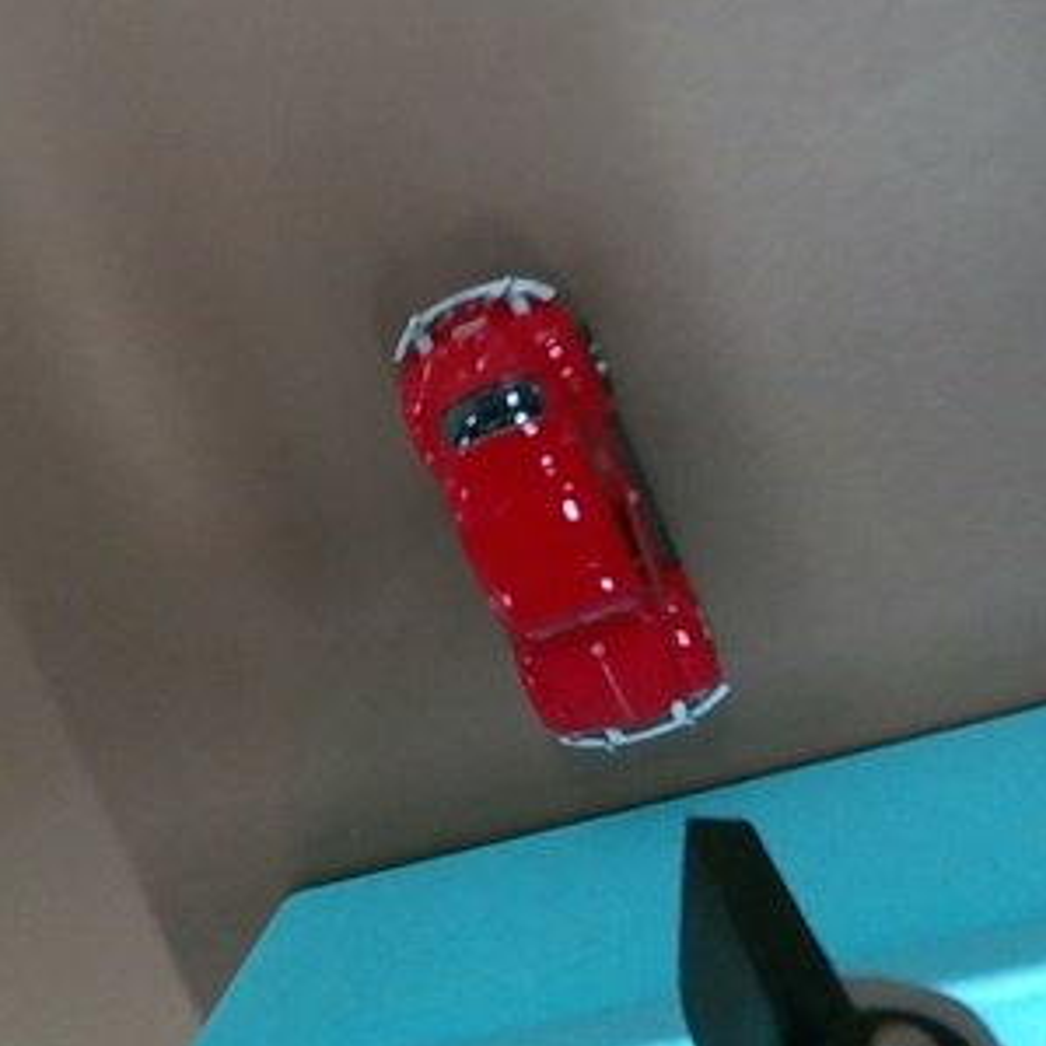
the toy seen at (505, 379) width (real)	45 mm.
